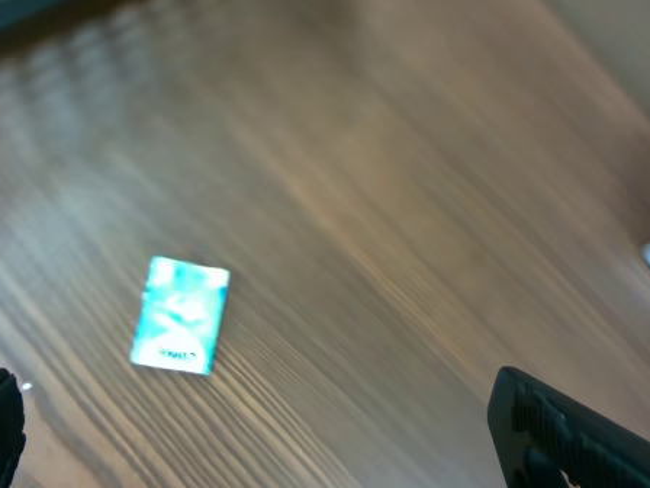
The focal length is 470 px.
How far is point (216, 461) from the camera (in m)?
0.337
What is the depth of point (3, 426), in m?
0.090
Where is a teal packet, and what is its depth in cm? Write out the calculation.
Pixel: (179, 314)
Edges: (170, 369), (191, 263)
Apparent size = sqrt((191 - 170)^2 + (369 - 263)^2) = 108 px
Physical size ≈ 7.3 cm
Distance from the camera = focal length * physical size / apparent size = 470 * 7.3 / 108 = 31.8 cm
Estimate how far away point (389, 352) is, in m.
0.387
